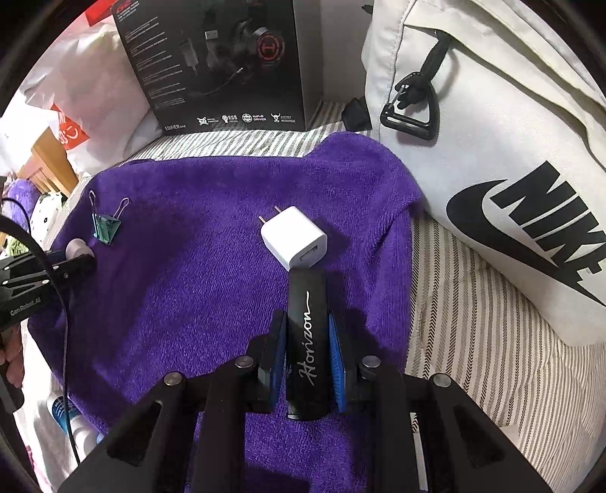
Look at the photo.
- does the camera sit more than 0.2 meters from point (275, 357)
Reply YES or NO.
- NO.
- Determine whether point (328, 253) is positioned farther from the camera than point (332, 62). Reply YES or NO.
- NO.
- Which has the larger depth value, point (341, 58) or point (434, 250)?
- Point (341, 58) is further away.
- Can you tell me whether point (214, 101) or point (163, 277) is closer to the camera?
- Point (163, 277), I think.
- For the log: distance between point (341, 58) and point (328, 253)?
- ~0.240 meters
